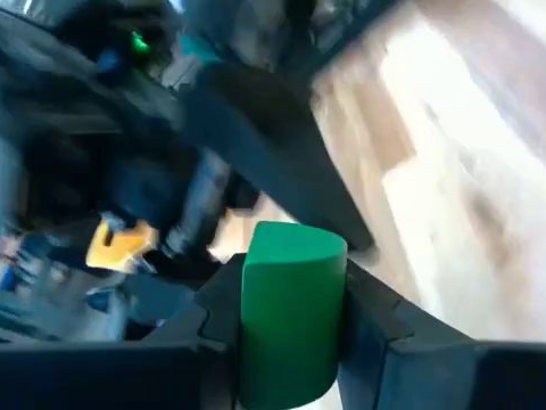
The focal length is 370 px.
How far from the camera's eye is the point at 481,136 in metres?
0.248

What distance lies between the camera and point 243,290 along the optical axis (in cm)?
7.4

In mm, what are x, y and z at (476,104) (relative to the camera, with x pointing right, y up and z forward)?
(141, 70, 263)

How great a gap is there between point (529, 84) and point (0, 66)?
285mm

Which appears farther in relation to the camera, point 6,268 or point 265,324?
point 6,268

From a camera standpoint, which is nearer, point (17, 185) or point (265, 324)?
point (265, 324)

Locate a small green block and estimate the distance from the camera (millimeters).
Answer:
[292,306], 74 millimeters

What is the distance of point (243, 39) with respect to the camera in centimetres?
14.5

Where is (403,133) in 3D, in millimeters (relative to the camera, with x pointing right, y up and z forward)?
(104, 57, 301)

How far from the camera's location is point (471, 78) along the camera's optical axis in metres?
0.278

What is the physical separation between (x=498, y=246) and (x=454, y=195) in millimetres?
46

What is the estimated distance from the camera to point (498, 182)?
225 millimetres

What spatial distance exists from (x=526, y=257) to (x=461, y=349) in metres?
0.182

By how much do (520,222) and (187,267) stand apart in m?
0.178

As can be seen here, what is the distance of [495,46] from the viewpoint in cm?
27.5

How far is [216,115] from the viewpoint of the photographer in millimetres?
116

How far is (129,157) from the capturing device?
0.149 meters

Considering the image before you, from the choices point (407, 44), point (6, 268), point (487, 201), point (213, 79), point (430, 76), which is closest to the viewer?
point (213, 79)
